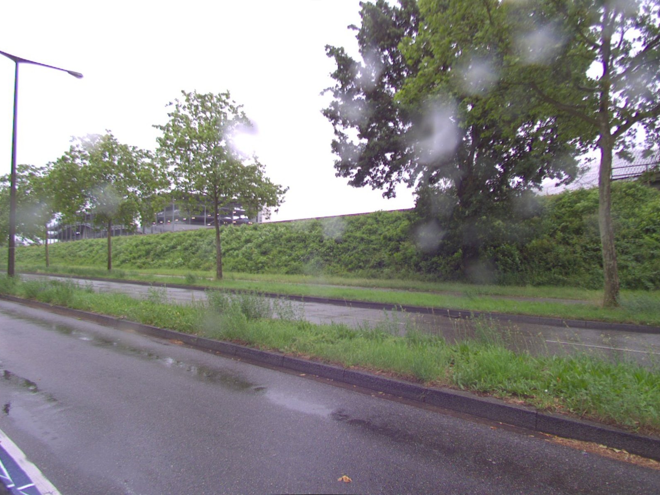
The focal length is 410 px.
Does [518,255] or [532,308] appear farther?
[518,255]

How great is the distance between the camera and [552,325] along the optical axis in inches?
414

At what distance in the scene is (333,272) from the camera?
104 ft

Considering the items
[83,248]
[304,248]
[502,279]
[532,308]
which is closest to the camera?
[532,308]

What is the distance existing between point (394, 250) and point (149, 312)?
24276 millimetres

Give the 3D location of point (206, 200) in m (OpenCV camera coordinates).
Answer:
(-7.85, -2.91, 26.02)

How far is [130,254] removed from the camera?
59831mm

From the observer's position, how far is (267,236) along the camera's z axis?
4367 cm

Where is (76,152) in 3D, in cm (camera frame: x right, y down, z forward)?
(-2073, -752, 3304)

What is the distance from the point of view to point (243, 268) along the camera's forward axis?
38.1 metres

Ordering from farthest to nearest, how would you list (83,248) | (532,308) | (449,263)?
(83,248)
(449,263)
(532,308)

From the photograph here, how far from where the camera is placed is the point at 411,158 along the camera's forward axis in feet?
65.5

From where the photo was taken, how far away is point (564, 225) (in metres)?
25.1

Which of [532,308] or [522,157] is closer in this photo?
[532,308]

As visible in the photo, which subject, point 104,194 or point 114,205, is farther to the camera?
point 104,194

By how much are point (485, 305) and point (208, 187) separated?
56.6 ft

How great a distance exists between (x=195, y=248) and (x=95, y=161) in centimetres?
2110

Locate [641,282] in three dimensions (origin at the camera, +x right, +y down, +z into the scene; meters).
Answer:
(14.19, 1.55, 19.20)

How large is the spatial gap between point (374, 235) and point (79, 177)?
22912mm

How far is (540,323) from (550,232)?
1431cm

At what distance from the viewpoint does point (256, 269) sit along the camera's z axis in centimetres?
3789

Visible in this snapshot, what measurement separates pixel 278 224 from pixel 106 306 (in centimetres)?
4033

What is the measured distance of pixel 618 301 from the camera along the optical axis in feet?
36.9
